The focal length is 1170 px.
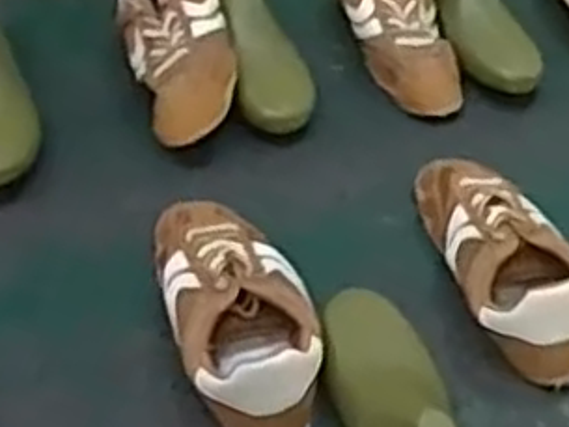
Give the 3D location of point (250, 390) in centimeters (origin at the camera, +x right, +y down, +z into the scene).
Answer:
(-2.3, 12.2, 80.3)

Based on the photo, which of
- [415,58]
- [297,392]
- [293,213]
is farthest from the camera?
[415,58]

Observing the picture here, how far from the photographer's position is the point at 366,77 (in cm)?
115.6

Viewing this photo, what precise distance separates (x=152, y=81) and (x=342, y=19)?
237mm

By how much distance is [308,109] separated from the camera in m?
1.103

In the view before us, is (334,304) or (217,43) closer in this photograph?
(334,304)

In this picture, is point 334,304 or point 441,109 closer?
point 334,304

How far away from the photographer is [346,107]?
1.122 m

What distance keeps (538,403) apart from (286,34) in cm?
47.6

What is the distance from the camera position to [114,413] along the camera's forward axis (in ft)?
2.807

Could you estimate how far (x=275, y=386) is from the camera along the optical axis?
0.813 meters

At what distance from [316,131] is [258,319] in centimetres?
28.0

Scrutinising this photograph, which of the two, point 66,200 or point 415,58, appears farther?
point 415,58

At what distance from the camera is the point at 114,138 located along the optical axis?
41.32 inches

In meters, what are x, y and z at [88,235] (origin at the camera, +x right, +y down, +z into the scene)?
(-0.161, 0.019, 0.974)

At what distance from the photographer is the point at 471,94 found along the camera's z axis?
1154mm

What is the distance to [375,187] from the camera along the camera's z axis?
103.6 cm

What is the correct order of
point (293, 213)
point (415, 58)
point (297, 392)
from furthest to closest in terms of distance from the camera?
point (415, 58)
point (293, 213)
point (297, 392)

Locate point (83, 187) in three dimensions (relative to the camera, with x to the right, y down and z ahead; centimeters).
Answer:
(-17.1, -2.2, 100.7)

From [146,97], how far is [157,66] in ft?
0.121

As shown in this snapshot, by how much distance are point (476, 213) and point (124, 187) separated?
30.2cm

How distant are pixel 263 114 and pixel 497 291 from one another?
0.291 m

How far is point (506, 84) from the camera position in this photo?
3.650ft
